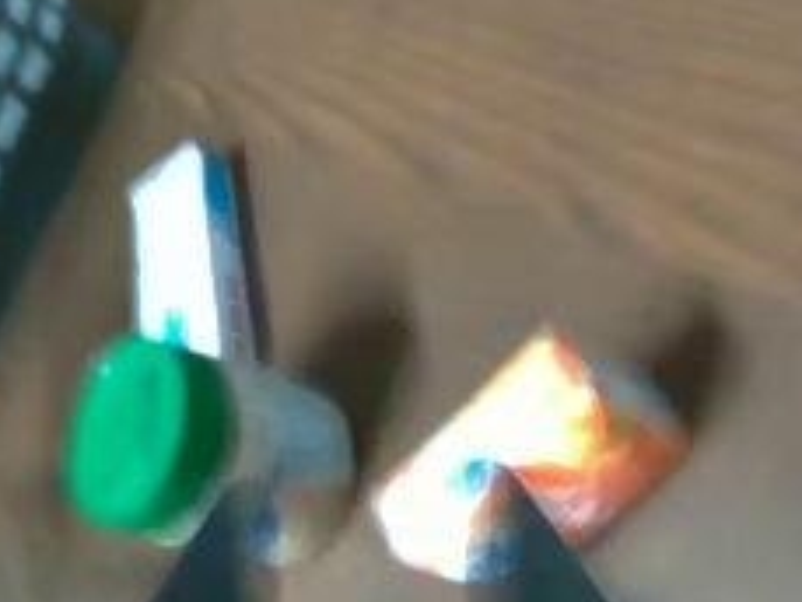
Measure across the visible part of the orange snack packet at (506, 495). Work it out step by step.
Real span ≈ 7.9 cm
Endpoints: (428, 571), (629, 376)
Span in pixels = √((629 − 428)² + (571 − 376)²) = 280 px
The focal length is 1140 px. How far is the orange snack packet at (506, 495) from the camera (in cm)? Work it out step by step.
Depth = focal length × real span / span in pixels = 1140 × 7.9 / 280 = 32.2 cm
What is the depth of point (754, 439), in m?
0.316
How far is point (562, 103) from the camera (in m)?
0.414
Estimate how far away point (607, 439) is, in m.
0.310
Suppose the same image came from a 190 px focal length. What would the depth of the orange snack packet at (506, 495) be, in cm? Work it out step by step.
Depth = focal length × real span / span in pixels = 190 × 7.9 / 280 = 5.4 cm
